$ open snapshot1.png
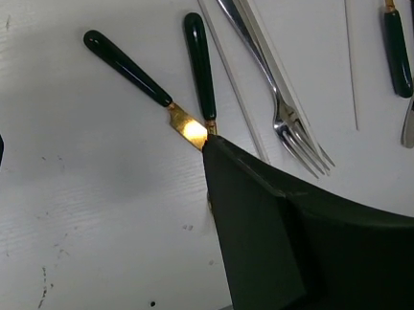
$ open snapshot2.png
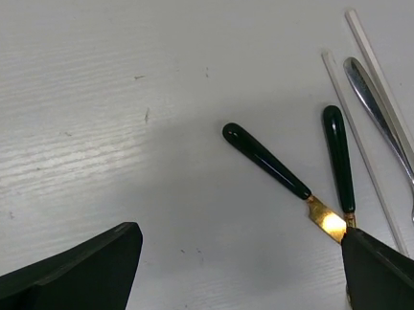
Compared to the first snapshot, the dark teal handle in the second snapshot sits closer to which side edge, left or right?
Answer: Right.
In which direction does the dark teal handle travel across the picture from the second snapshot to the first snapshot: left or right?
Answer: Left.
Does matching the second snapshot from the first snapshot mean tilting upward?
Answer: Yes.
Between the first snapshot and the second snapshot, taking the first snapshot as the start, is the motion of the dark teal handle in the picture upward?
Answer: No.
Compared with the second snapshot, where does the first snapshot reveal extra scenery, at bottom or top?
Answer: Bottom.
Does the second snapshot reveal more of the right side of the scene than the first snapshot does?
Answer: No.
